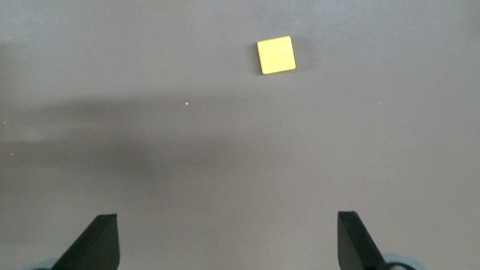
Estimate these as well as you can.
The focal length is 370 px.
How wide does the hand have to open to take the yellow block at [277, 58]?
5.2 cm
